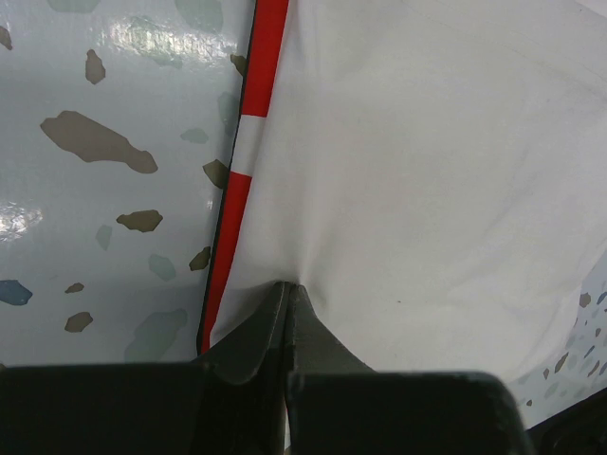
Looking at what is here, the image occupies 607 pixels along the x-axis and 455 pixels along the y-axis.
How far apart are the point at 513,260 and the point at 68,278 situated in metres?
0.212

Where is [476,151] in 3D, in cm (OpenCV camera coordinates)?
(7.7, -3.7, 17.0)

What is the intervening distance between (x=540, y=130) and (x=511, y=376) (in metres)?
0.162

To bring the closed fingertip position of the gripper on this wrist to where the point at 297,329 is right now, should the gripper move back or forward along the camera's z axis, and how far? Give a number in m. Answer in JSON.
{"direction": "back", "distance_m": 0.053}

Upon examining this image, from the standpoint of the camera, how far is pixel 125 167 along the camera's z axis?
0.114 m

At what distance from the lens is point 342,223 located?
0.152m

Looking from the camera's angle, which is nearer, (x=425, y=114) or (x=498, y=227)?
(x=425, y=114)

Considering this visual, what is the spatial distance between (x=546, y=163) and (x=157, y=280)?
197 mm

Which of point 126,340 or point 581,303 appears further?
point 581,303

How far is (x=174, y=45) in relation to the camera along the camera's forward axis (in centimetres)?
11.1

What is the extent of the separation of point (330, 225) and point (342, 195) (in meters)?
0.013

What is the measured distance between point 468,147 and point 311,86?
0.083 m

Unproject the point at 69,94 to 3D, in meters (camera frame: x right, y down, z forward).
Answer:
(-0.067, -0.038, 0.102)

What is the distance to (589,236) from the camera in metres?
0.232

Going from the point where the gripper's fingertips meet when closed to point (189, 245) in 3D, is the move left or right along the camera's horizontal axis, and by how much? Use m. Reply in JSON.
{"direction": "left", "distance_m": 0.035}

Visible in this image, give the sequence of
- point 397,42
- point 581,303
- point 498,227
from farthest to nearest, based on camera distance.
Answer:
point 581,303 > point 498,227 > point 397,42

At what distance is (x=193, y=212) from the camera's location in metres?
0.128

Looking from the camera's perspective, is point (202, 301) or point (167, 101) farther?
point (202, 301)

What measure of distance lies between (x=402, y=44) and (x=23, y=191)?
136 millimetres

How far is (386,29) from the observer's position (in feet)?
0.441

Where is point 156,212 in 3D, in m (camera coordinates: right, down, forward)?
(-0.051, -0.006, 0.123)

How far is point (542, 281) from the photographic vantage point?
224mm

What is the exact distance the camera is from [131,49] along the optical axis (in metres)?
0.106

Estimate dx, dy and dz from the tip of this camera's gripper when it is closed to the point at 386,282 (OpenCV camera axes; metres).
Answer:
(0.044, -0.001, 0.024)

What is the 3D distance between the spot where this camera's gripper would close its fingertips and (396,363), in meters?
0.085

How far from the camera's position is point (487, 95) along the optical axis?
16.3cm

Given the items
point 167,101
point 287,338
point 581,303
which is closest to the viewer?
point 287,338
